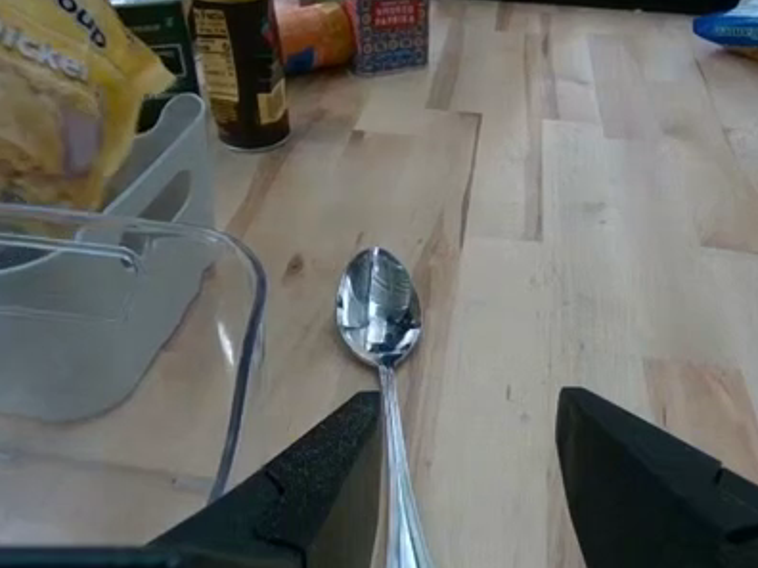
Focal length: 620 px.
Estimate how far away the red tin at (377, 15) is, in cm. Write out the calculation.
Real span ≈ 6.3 cm
Opposite edges: (347, 15), (427, 15)
Span in pixels = 427 - 347 = 80 px
Distance = focal length × real span / span in pixels = 620 × 6.3 / 80 = 48.8 cm
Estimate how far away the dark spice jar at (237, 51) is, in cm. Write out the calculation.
Real span ≈ 5.3 cm
Opposite edges: (194, 57), (280, 46)
Span in pixels = √((280 - 194)² + (57 - 46)²) = 87 px
Distance = focal length × real span / span in pixels = 620 × 5.3 / 87 = 37.8 cm
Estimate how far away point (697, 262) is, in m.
0.330
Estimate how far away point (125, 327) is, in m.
0.233
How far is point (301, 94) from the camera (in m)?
0.472
